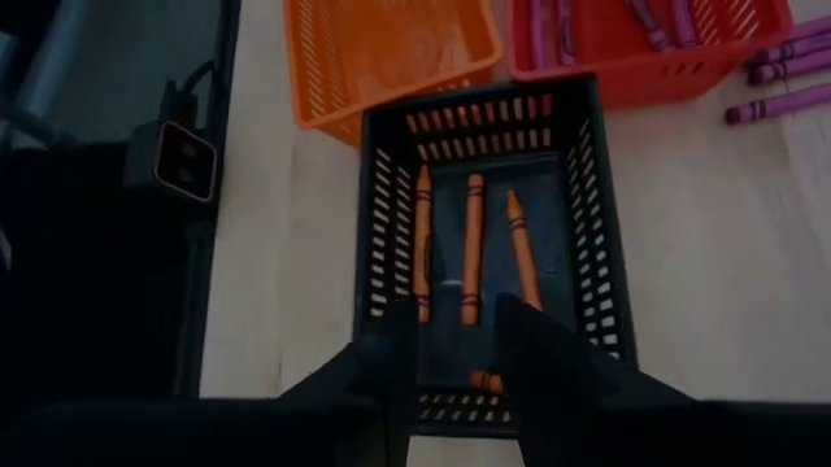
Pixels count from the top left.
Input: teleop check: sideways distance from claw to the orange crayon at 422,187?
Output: 1 cm to the left.
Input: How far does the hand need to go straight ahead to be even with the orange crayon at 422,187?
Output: 14 cm.
